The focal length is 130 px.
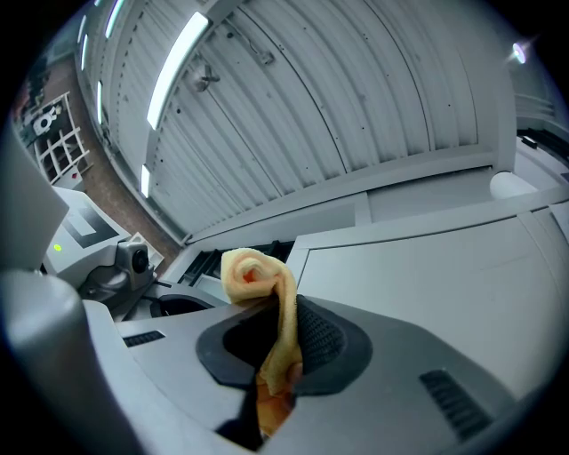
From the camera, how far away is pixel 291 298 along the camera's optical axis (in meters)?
0.098

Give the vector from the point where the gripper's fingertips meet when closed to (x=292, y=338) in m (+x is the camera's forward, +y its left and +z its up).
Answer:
(-0.018, -0.011, -0.032)

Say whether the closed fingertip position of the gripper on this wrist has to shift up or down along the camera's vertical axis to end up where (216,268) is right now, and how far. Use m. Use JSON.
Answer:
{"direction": "down", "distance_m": 0.787}

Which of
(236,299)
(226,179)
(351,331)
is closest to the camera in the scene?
(351,331)

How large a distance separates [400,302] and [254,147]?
4.901 ft

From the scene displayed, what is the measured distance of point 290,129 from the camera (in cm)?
100.3

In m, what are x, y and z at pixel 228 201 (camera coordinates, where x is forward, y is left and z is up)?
(1.976, 0.910, 0.428)

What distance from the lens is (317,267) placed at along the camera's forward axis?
15.3 cm

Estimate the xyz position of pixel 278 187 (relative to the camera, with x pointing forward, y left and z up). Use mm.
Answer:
(1483, 91, 472)

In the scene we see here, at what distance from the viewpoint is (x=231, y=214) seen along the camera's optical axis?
7.226 feet

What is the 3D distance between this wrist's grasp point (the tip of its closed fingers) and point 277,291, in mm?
9

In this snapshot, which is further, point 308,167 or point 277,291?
point 308,167

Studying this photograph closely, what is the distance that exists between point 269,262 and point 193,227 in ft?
13.553

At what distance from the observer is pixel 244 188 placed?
167.5 cm

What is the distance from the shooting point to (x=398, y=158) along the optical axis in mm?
828

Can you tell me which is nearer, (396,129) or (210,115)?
(396,129)

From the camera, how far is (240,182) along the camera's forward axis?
161.6 cm

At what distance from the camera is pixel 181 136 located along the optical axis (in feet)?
4.358

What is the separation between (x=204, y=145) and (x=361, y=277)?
1968 mm

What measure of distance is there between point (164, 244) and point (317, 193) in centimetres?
486.7

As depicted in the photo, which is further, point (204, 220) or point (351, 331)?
point (204, 220)

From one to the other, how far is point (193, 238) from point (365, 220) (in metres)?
4.300

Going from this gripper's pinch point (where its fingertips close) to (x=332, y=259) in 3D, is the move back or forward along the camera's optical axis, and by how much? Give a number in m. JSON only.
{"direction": "forward", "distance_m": 0.043}

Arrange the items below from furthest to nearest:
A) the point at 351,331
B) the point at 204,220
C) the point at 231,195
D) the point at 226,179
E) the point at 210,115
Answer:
the point at 204,220 → the point at 231,195 → the point at 226,179 → the point at 210,115 → the point at 351,331

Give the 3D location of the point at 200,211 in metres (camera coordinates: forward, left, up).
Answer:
(2.513, 1.788, 0.369)

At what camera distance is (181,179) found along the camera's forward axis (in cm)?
200.5

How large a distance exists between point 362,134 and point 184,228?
4.809m
